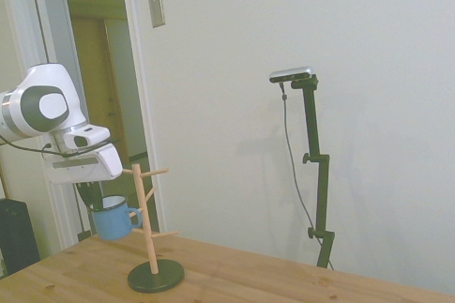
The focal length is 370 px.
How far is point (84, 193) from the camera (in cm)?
83.6
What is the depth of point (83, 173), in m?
0.801
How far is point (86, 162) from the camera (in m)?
0.786
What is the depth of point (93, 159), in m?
0.776
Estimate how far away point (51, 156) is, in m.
0.829
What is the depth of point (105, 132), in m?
0.770
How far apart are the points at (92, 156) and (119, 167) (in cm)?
6.1
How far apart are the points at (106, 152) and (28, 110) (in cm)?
17.0
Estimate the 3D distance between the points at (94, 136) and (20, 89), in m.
0.159
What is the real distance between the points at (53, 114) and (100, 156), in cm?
12.2
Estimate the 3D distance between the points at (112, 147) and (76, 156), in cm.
8.3
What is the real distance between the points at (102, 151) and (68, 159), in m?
0.110
